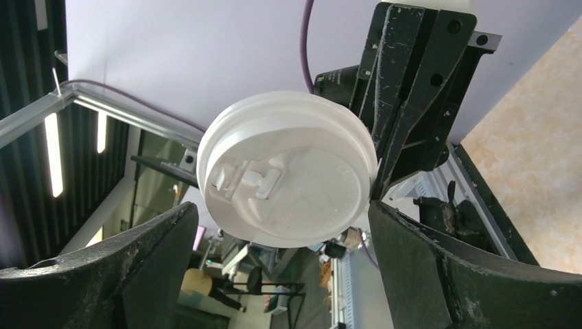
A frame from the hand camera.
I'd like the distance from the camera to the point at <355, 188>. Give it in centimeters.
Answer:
It's roughly 13.5 centimeters from the lens.
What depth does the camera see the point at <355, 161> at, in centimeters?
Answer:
That's 12.8 centimeters.
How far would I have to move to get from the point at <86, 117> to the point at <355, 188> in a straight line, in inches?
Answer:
I'd say 149.8 inches.
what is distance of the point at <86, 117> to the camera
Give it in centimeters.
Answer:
316.5 centimeters from the camera.
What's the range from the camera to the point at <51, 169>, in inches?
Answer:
I'd say 111.7 inches.
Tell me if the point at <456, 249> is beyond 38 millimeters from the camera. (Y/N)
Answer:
Y
